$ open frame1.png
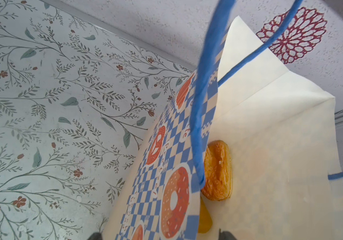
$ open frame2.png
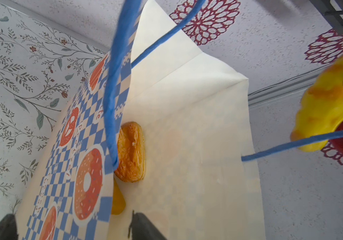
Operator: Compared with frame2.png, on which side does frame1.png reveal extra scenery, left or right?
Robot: Left.
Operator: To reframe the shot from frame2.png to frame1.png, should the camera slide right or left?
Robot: Left.
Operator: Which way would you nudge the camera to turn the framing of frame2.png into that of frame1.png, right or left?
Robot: Left.
